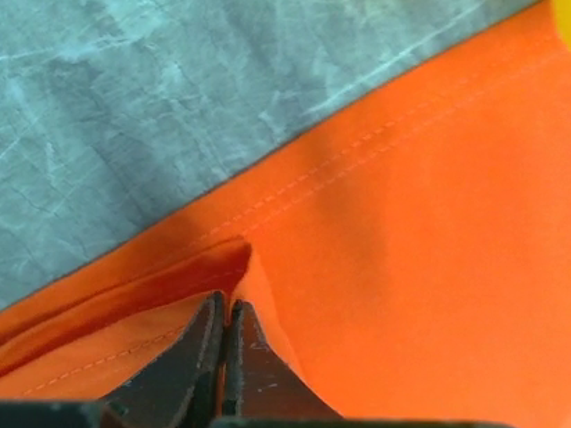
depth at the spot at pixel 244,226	0.167 meters
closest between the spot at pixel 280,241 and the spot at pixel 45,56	the spot at pixel 45,56
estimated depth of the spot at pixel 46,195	0.144 meters
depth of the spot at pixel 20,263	0.149 meters
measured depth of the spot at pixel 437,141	0.180 meters
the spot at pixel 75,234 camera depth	0.151 meters
